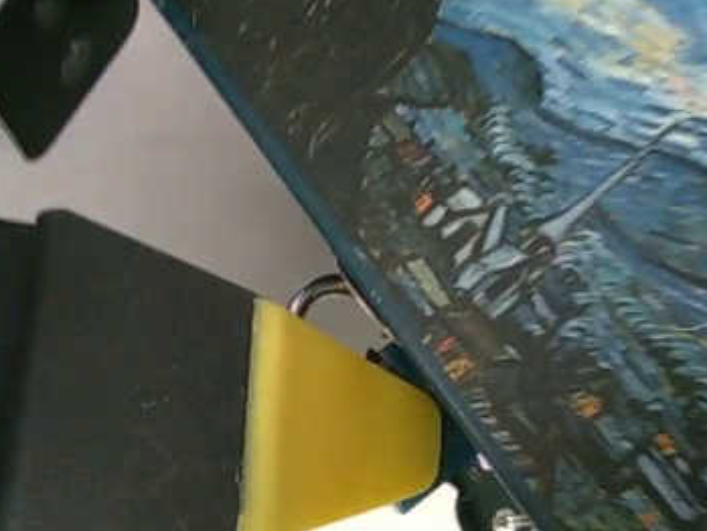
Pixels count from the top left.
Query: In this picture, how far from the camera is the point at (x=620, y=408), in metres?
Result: 0.100 metres
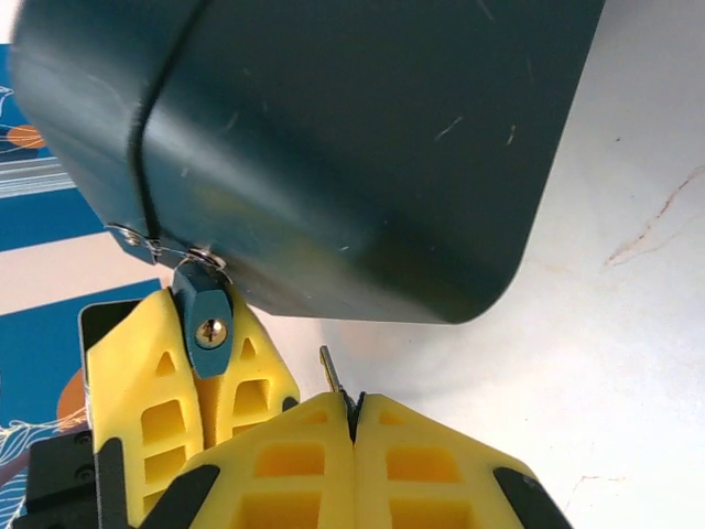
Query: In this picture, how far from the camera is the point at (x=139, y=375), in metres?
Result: 0.105 metres
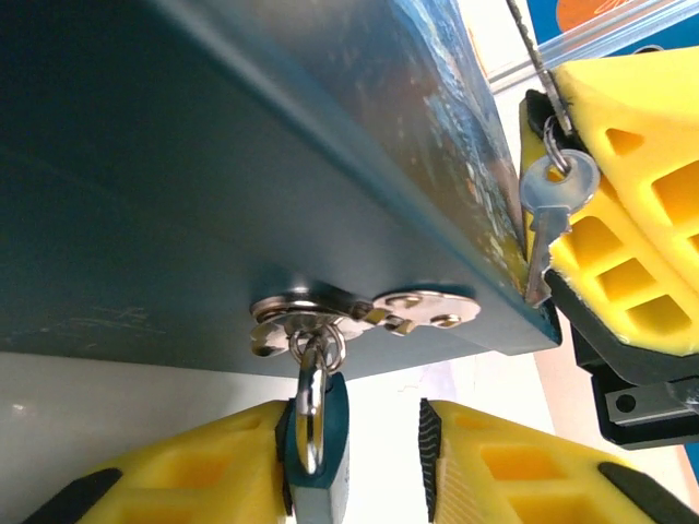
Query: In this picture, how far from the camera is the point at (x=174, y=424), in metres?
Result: 0.092 metres
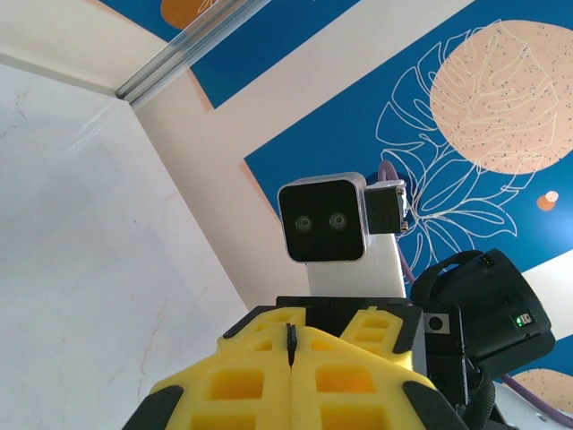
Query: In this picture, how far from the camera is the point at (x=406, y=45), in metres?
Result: 0.586 metres
